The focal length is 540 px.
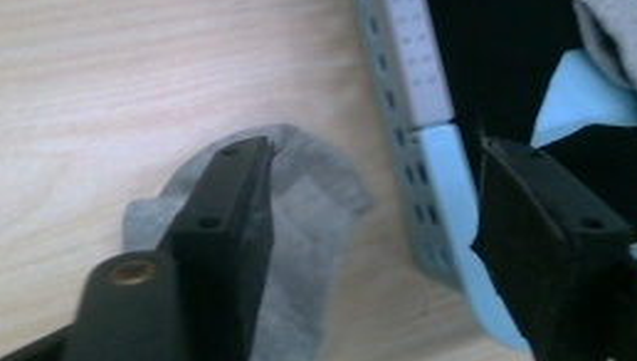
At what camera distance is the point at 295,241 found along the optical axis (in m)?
0.218

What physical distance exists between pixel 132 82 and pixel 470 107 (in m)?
0.140

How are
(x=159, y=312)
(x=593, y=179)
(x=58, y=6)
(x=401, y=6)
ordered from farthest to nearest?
1. (x=593, y=179)
2. (x=58, y=6)
3. (x=401, y=6)
4. (x=159, y=312)

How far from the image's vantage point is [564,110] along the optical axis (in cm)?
24.2

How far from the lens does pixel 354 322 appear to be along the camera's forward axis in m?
0.224

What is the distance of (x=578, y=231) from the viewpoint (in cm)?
7.1

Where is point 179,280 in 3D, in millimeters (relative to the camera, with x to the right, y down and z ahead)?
(-18, 13, 70)

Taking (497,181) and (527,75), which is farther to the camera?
(527,75)

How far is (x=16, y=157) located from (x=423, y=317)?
0.174m

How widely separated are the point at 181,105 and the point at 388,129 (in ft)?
0.277

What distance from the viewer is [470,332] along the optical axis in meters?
0.233

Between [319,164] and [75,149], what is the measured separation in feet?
0.312

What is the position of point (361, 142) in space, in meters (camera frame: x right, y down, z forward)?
(0.018, -0.016, 0.227)

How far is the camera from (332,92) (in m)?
0.225

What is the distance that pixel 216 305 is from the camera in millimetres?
75

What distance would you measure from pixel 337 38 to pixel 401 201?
74mm

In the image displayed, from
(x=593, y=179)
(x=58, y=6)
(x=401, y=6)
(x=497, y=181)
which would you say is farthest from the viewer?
(x=593, y=179)

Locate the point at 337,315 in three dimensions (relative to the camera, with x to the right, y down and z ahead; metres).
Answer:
(0.008, 0.055, 0.223)

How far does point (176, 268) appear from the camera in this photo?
0.235ft

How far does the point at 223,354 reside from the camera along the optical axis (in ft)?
0.256

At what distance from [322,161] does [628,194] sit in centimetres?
13.2

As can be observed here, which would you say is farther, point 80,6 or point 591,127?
point 591,127

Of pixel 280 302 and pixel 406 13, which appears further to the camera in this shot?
pixel 280 302
